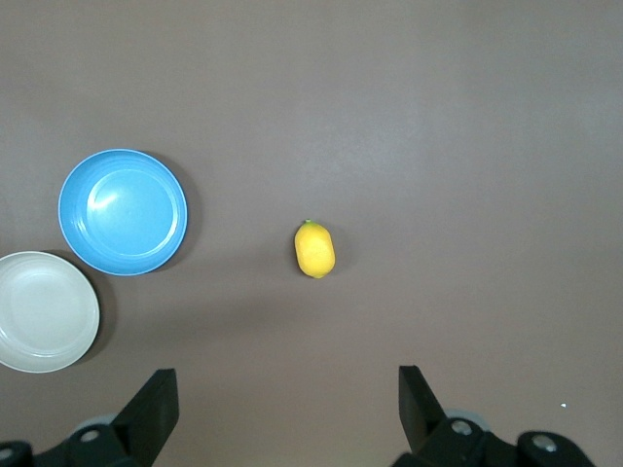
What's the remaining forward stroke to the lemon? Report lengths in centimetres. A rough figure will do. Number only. 40
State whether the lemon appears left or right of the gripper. right
